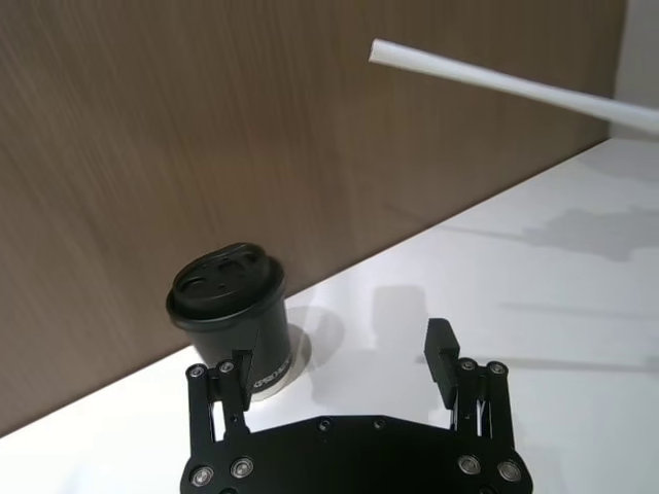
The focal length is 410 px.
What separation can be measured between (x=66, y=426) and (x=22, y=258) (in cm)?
14.3

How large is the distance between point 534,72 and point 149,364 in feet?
1.77

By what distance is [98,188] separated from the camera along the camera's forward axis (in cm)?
31.0

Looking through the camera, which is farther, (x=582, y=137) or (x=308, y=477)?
(x=582, y=137)

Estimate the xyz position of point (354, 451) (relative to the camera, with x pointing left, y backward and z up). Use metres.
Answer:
(-0.008, -0.120, -0.060)

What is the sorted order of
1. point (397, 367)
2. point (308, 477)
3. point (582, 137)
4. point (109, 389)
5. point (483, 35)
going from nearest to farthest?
1. point (308, 477)
2. point (397, 367)
3. point (109, 389)
4. point (483, 35)
5. point (582, 137)

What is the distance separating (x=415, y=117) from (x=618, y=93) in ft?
1.21

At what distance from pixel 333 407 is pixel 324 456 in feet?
0.60

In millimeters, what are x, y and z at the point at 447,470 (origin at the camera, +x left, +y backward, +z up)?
(-33, -111, -61)

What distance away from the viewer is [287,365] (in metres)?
0.31

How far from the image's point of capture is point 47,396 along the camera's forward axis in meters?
0.35

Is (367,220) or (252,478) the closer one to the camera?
(252,478)

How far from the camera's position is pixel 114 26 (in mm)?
279

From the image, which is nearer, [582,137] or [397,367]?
[397,367]

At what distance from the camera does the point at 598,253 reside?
38.7cm

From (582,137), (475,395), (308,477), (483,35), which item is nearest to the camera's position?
(308,477)

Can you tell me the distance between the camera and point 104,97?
0.954 ft

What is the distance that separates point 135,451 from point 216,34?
0.32 m

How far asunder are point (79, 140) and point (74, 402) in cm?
22.7

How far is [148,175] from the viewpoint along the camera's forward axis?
1.062 feet

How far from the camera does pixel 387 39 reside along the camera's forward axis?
0.38m

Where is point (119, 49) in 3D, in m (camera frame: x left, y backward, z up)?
(0.148, -0.285, 0.142)

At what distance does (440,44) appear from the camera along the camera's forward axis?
40.9 cm
